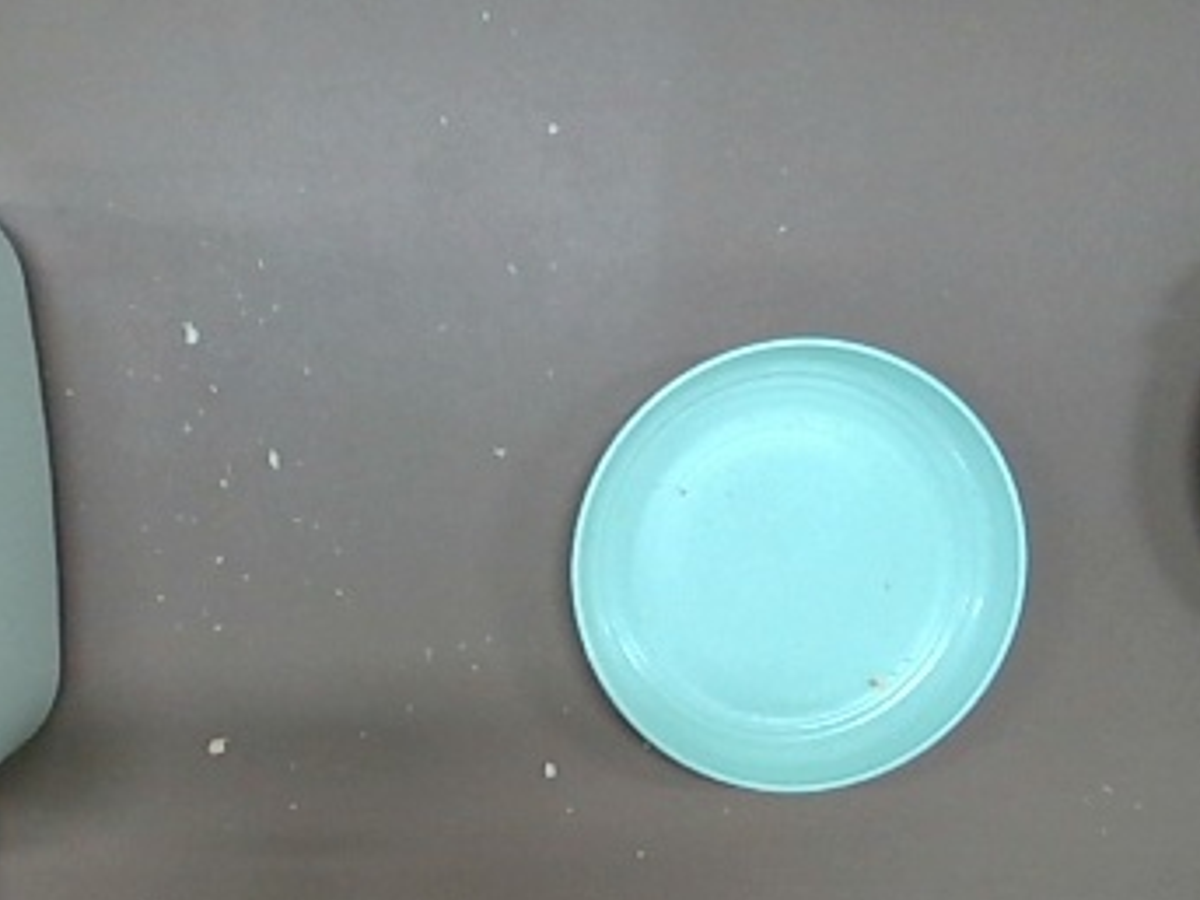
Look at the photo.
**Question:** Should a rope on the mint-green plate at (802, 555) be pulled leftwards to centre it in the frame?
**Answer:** Yes

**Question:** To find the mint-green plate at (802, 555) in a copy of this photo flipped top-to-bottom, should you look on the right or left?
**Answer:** Right

